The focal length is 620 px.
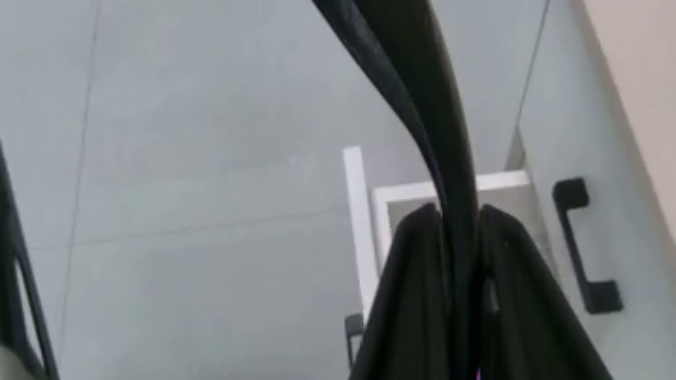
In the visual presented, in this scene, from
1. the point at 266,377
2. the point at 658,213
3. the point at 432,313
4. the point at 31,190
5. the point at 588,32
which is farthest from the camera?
the point at 31,190

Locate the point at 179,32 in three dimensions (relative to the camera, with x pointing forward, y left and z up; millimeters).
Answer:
(1466, 349, 349)

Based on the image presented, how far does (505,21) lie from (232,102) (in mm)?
838

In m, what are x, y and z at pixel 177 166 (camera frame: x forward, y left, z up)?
(1.282, 0.315, 0.043)

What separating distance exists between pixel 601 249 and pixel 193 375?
0.834 metres

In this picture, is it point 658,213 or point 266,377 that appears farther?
point 266,377

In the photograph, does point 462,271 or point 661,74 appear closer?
point 462,271

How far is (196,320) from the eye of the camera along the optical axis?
1.105 m

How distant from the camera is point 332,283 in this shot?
1.089 metres

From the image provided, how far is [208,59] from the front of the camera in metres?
1.412

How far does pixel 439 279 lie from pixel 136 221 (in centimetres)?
120.7

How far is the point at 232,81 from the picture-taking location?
1365 millimetres

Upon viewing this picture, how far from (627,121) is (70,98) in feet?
4.414

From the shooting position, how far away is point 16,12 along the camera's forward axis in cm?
160.0

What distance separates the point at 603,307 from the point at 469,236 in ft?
1.047

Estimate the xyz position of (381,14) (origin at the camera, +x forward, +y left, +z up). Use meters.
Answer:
(0.096, -0.007, 0.027)

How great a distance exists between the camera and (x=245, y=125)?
130.2 cm

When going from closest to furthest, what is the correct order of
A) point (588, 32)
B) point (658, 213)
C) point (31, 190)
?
1. point (658, 213)
2. point (588, 32)
3. point (31, 190)

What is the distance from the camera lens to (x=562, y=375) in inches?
3.03

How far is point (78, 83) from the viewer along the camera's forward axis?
4.738ft

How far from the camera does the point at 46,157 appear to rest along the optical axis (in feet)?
4.449

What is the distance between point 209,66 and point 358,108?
0.359 metres

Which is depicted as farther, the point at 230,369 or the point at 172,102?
the point at 172,102
